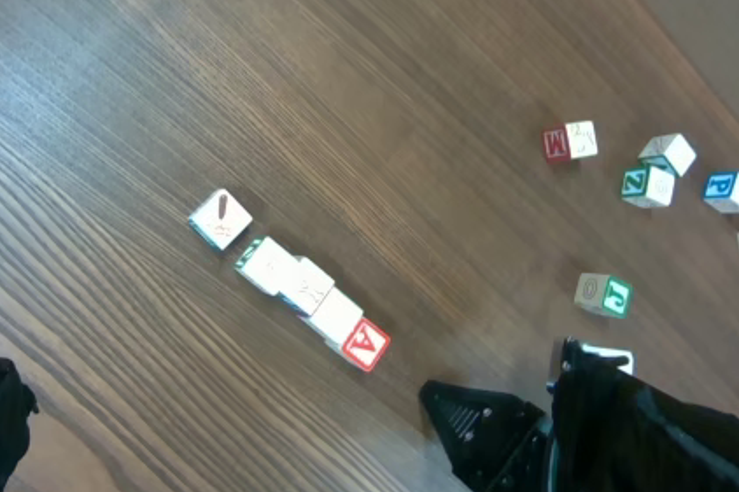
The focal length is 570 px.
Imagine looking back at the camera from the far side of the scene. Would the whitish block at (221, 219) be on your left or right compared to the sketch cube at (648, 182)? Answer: Right.
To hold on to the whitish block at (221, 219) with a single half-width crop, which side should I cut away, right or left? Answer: Right.
